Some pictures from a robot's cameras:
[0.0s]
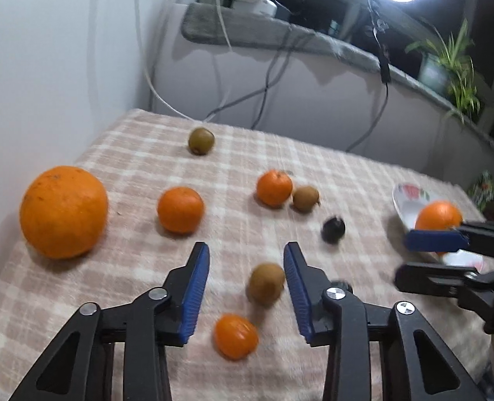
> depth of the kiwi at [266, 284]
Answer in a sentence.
The photo places the kiwi at [266, 284] at a depth of 14.5 centimetres.
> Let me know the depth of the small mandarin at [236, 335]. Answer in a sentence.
From the viewpoint of this photo, the small mandarin at [236, 335] is 11.5 centimetres away.
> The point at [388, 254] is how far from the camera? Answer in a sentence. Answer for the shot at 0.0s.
The distance between the lens and the point at [388, 254] is 22.3 centimetres.
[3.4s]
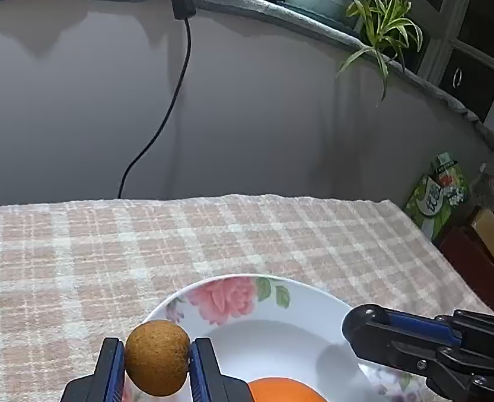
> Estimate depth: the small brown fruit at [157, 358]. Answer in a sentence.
As far as I can tell, the small brown fruit at [157, 358] is 10.7 centimetres from the camera.
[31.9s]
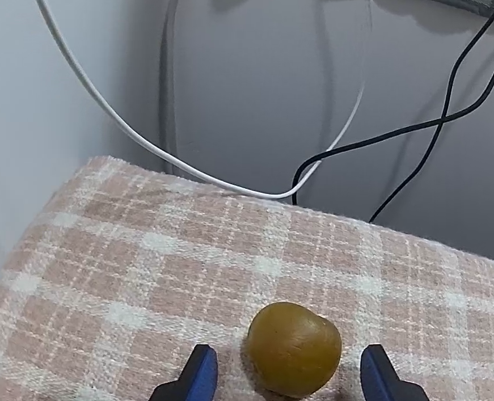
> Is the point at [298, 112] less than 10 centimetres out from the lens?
No
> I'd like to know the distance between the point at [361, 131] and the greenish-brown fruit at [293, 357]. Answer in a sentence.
The Euclidean distance from the point at [361, 131] to the greenish-brown fruit at [293, 357] measures 25.4 centimetres.
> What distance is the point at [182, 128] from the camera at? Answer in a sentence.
In camera coordinates, the point at [182, 128] has a depth of 34.1 centimetres.
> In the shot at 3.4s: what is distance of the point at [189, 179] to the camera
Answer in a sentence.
The estimated depth of the point at [189, 179] from the camera is 50.5 centimetres.
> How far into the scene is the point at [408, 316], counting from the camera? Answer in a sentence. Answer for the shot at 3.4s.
The z-distance from the camera to the point at [408, 316] is 18.1 centimetres.
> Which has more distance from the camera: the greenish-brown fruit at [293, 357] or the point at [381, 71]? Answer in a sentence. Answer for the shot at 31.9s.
As for the point at [381, 71] and the greenish-brown fruit at [293, 357], the farther away is the point at [381, 71].
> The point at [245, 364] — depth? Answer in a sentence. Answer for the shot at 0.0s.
Measured from the camera, the point at [245, 364] is 11.8 centimetres away.
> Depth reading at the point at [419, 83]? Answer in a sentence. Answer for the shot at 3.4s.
The camera is separated from the point at [419, 83] by 63.1 centimetres.
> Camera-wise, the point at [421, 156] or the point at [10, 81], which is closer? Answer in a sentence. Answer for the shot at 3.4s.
Between the point at [421, 156] and the point at [10, 81], the one that comes first in depth is the point at [10, 81].
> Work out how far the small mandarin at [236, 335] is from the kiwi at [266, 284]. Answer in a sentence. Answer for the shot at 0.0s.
The kiwi at [266, 284] lies at a distance from the small mandarin at [236, 335] of about 4.0 centimetres.
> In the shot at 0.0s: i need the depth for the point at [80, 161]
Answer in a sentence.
The range from the camera to the point at [80, 161] is 21.6 centimetres.
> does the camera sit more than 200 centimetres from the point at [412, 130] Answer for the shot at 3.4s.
No
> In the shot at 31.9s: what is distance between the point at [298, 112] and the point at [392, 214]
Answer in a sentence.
A straight line from the point at [298, 112] to the point at [392, 214] would be 15.4 centimetres long.
